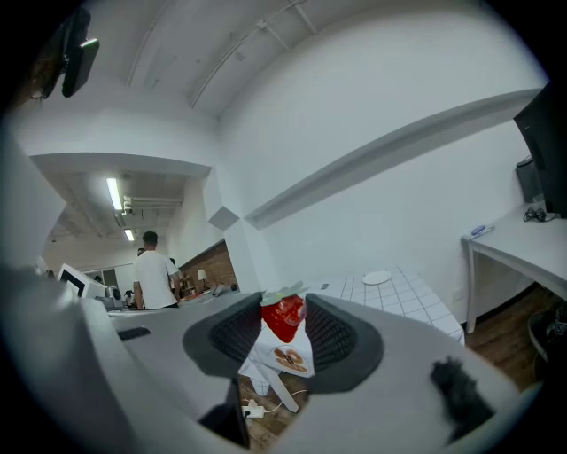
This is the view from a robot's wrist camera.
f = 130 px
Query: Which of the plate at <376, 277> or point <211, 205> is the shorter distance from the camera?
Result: the plate at <376, 277>
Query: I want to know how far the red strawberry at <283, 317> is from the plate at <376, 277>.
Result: 74.8 centimetres
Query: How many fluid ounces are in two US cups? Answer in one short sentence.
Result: Two US cups hold 16 US fluid ounces.
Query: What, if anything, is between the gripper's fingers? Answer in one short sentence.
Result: The gripper has a red strawberry-like object between its fingers.
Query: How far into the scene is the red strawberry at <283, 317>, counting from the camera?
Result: 9.7 centimetres
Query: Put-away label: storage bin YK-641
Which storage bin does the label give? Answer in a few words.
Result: Bin YK-641
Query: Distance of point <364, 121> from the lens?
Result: 60.8 centimetres
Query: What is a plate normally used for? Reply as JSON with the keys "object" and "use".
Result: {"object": "plate", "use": "serving or holding food"}
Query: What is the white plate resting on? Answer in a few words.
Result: A white surface with a grid pattern
